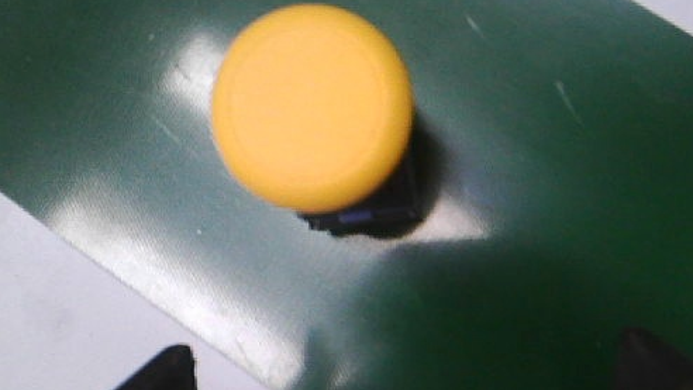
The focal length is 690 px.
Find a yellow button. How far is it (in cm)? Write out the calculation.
Position in the image: (311, 92)
Opposite edges: (312, 4), (312, 211)
Span in pixels = 211 - 4 = 207 px
Actual span: about 3.9 cm
Distance from the camera = focal length * actual span / span in pixels = 690 * 3.9 / 207 = 13.0 cm
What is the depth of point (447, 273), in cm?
19.7
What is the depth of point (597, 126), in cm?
19.7
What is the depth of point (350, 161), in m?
0.126
